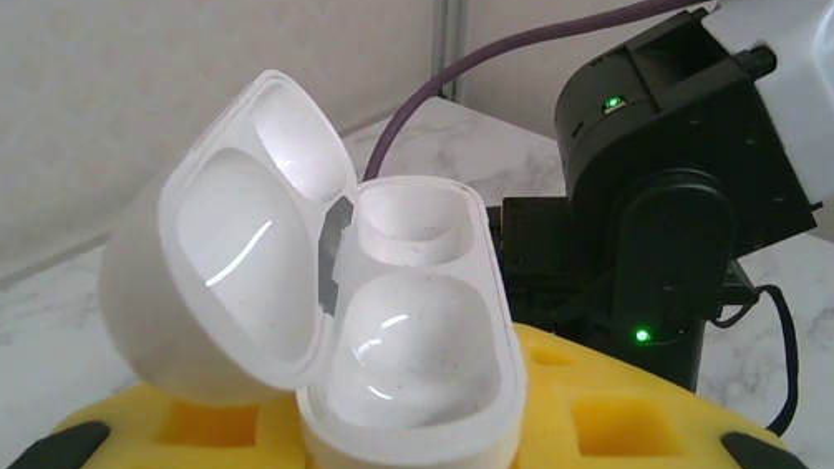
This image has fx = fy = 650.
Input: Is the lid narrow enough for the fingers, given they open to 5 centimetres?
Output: yes
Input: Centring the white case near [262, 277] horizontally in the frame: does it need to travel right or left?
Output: right
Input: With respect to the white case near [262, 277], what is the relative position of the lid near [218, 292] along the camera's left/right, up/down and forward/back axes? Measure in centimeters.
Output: 0.3 centimetres left, then 0.0 centimetres down, then 0.7 centimetres back
